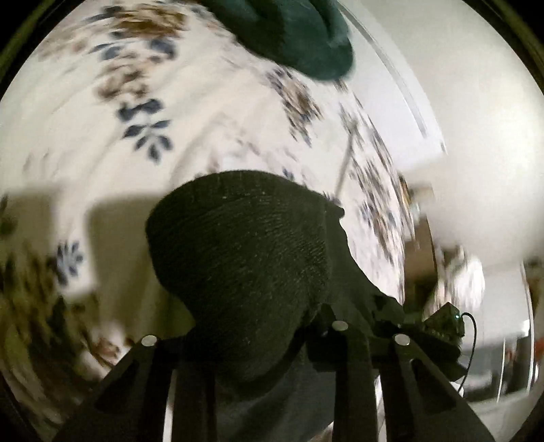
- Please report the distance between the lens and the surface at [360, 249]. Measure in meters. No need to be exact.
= 0.41
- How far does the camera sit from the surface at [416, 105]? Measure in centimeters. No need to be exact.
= 94
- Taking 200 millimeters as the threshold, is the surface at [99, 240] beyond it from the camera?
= no
